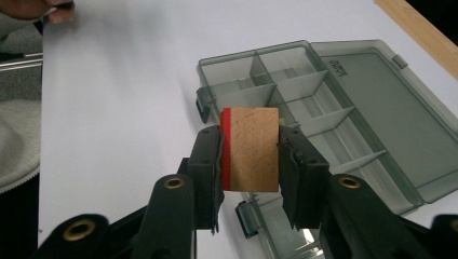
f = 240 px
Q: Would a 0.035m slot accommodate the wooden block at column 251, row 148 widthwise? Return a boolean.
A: True
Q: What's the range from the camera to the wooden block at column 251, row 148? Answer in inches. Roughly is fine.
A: 3
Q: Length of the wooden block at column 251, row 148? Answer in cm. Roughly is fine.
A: 3
